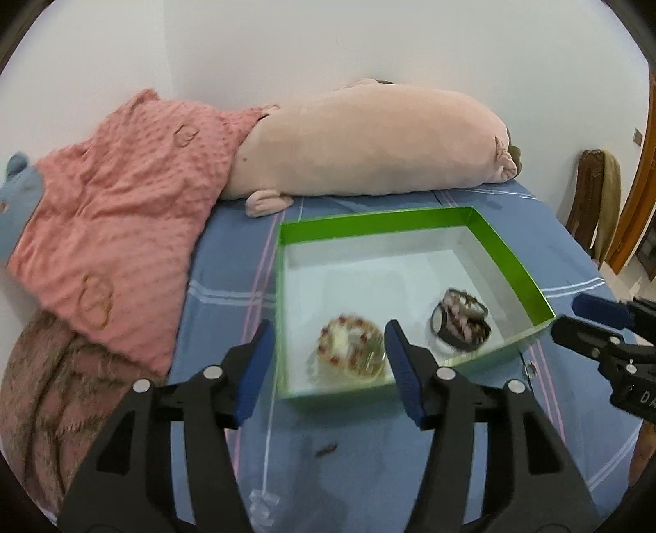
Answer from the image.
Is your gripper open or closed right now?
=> Your gripper is open.
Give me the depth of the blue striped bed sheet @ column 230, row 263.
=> around 35.8 cm
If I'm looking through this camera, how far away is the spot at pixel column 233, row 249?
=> around 38.1 cm
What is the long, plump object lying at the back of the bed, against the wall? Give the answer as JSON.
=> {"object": "light pink plush pillow"}
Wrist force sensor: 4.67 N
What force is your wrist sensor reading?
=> 4.67 N
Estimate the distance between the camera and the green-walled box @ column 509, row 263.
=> around 25.1 cm
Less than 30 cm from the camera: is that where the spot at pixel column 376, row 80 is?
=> no
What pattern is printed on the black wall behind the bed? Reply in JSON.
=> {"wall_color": "white", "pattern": "none", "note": "The wall behind the bed is plain white, not black."}
